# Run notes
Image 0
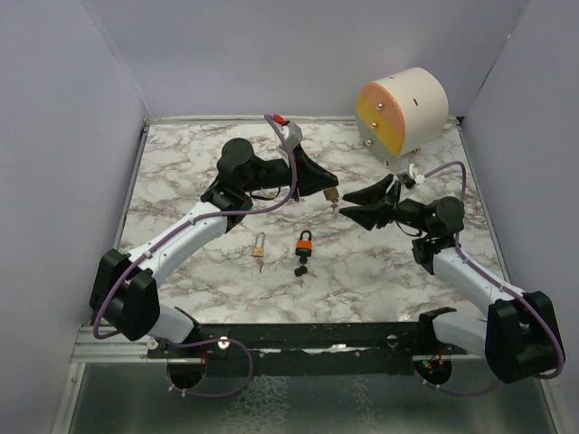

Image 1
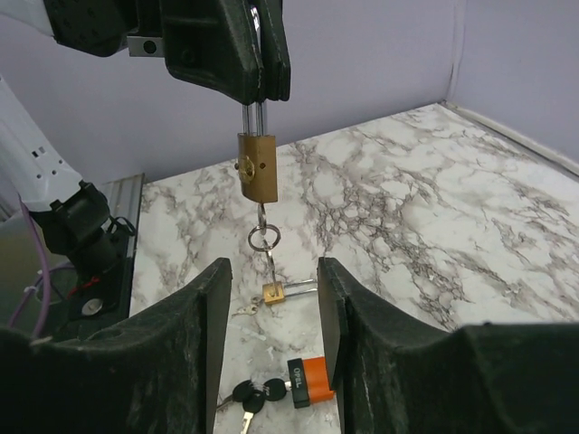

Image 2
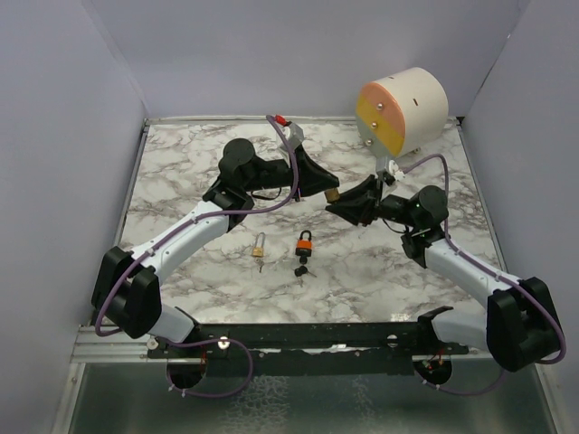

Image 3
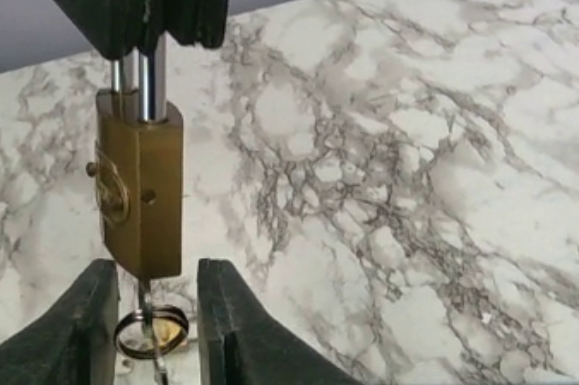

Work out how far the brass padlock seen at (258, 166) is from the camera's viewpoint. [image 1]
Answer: 0.135 m
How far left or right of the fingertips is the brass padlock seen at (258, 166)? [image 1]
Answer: Left: 0.005 m
